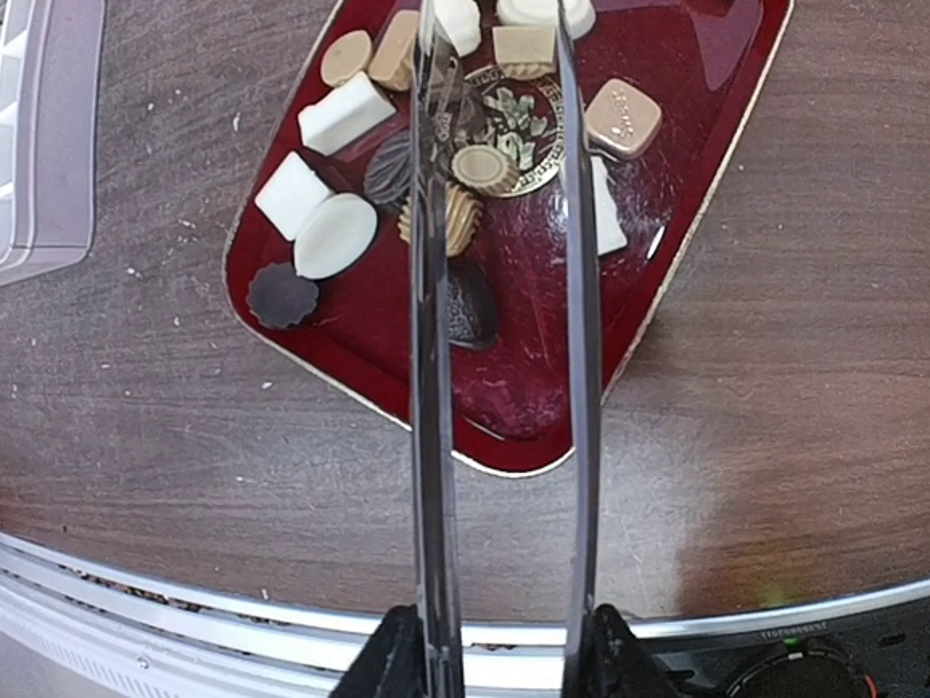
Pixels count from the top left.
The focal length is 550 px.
what in-plane offset gets the end effector aligned with the white compartment box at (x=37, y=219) in the wrist cam view
Give it in cm. Round it. Spell it out.
left by twenty-four centimetres, then up by six centimetres
what in-plane offset gets the end effector aligned with the chocolate at (x=280, y=299) in the wrist cam view
Give it in cm. Round it. Spell it out.
left by nine centimetres, then up by two centimetres
what in-plane offset gets the end effector aligned with the red tray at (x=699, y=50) in the wrist cam view
Give it in cm. Round it. Spell it out.
right by eight centimetres, then up by twelve centimetres
distance from camera to the red tray (cm)? Round it. Spell it out.
nineteen centimetres
What is the depth gap between the gripper fingertips and the chocolate at (x=280, y=299), along the approach direction only (cm)? Round it. Spell it out.
thirteen centimetres
